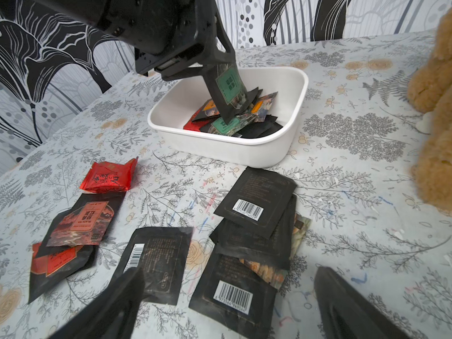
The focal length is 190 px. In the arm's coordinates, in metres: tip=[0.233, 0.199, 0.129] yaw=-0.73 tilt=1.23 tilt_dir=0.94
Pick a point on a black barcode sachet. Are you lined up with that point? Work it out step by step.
Black barcode sachet: at (246, 208)
Going straight down, the gripper lands at: (260, 313)
Error right in the picture ~ -0.005 m
Error up in the picture ~ 0.097 m
Picture right, in the arm's axes = (cos(yaw), sin(yaw)) = (cos(-0.73), sin(-0.73)) = (0.745, -0.667)
Picture up, in the arm's axes = (-sin(yaw), cos(yaw)) = (0.667, 0.745)
Move = error right * picture right + error up * picture up = -0.005 * (0.745, -0.667) + 0.097 * (0.667, 0.745) = (0.061, 0.076) m
Target = tip + move = (0.233, 0.199) + (0.061, 0.076) = (0.294, 0.275) m
Distance to move = sqrt(0.061**2 + 0.076**2) = 0.097 m
Lined up (within 0.02 m)? 0.097 >= 0.02, so no
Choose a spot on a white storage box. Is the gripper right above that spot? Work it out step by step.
White storage box: at (259, 153)
Going straight down, the gripper lands at: (260, 313)
Error right in the picture ~ 0.020 m
Error up in the picture ~ 0.150 m
Picture right, in the arm's axes = (cos(yaw), sin(yaw)) = (cos(-0.73), sin(-0.73)) = (0.745, -0.667)
Picture up, in the arm's axes = (-sin(yaw), cos(yaw)) = (0.667, 0.745)
Move = error right * picture right + error up * picture up = 0.020 * (0.745, -0.667) + 0.150 * (0.667, 0.745) = (0.115, 0.098) m
Target = tip + move = (0.233, 0.199) + (0.115, 0.098) = (0.348, 0.297) m
Distance to move = sqrt(0.115**2 + 0.098**2) = 0.151 m
Lined up (within 0.02 m)? 0.151 >= 0.02, so no
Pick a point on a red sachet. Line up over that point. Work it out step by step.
Red sachet: at (109, 177)
Going straight down, the gripper lands at: (260, 313)
Error right in the picture ~ -0.225 m
Error up in the picture ~ 0.173 m
Picture right, in the arm's axes = (cos(yaw), sin(yaw)) = (cos(-0.73), sin(-0.73)) = (0.745, -0.667)
Picture up, in the arm's axes = (-sin(yaw), cos(yaw)) = (0.667, 0.745)
Move = error right * picture right + error up * picture up = -0.225 * (0.745, -0.667) + 0.173 * (0.667, 0.745) = (-0.052, 0.279) m
Target = tip + move = (0.233, 0.199) + (-0.052, 0.279) = (0.181, 0.478) m
Distance to move = sqrt((-0.052)**2 + 0.279**2) = 0.284 m
Lined up before the move (within 0.02 m)? 0.284 >= 0.02, so no
